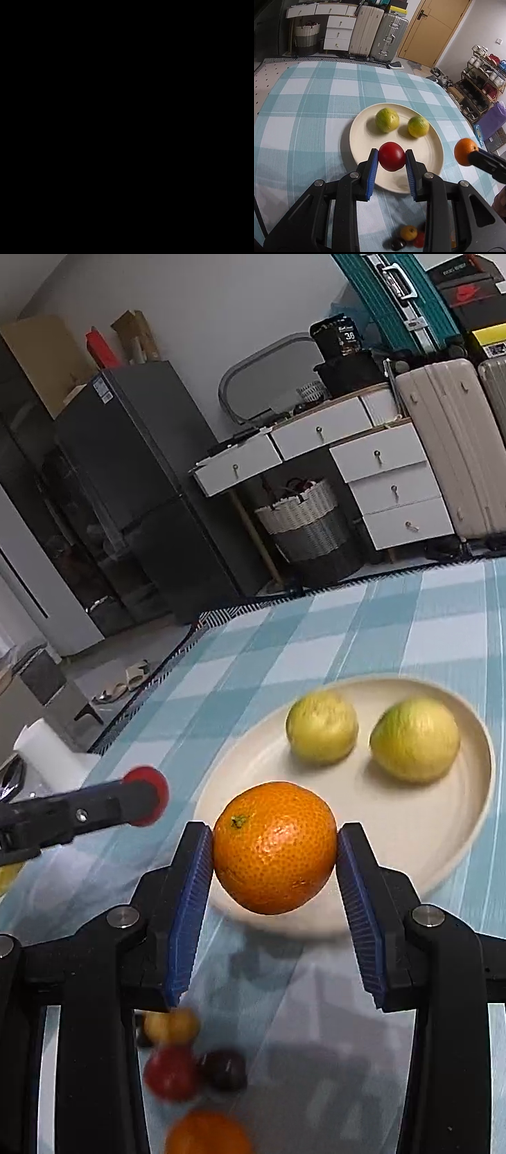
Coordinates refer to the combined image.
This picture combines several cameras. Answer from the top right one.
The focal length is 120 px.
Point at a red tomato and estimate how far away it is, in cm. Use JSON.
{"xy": [392, 159], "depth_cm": 11.2}
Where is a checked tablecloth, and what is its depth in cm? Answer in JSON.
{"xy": [304, 108], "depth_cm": 21.1}
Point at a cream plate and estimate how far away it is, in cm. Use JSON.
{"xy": [360, 139], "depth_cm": 21.3}
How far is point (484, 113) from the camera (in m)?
1.285
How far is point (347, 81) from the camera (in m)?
0.321
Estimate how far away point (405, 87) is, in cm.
41.4
